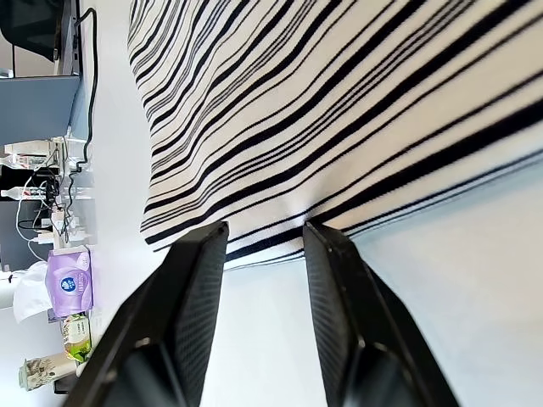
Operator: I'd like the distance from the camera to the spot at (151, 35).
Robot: 20.4 centimetres
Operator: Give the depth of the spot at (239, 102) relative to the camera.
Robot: 12.5 centimetres
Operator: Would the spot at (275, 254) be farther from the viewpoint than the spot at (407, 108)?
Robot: yes
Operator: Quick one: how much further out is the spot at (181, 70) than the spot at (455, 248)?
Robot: 9.9 centimetres
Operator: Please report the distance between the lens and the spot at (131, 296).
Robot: 6.1 centimetres
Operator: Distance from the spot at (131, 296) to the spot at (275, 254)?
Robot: 6.2 centimetres
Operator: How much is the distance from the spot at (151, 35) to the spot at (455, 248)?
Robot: 25.0 centimetres
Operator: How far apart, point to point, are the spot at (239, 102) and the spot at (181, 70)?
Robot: 7.7 centimetres
